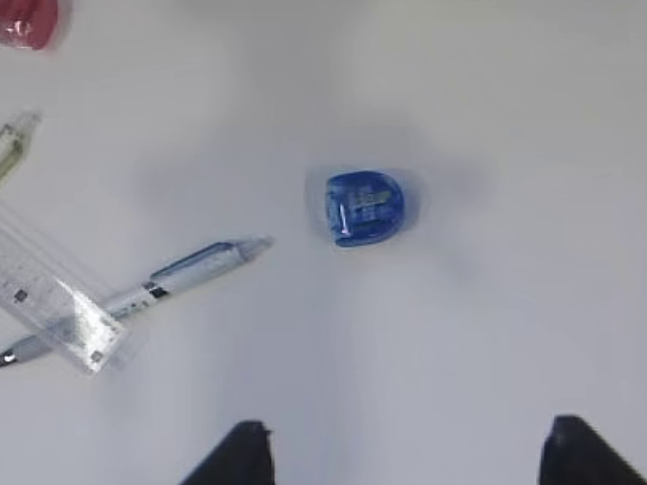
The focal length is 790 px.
Which way should the gripper drift, right or left, to steer clear of the pen located at 135,302?
=> right
Putting the red pencil sharpener located at 15,5 and the pen located at 135,302 in a lunchbox without changing their sideways order in the image, on which side does the red pencil sharpener located at 15,5 end up: left or right?
=> left
From the camera's view, which side of the blue pencil sharpener located at 362,209 should I push, right or left, to slide it toward the red pencil sharpener located at 15,5?
=> right
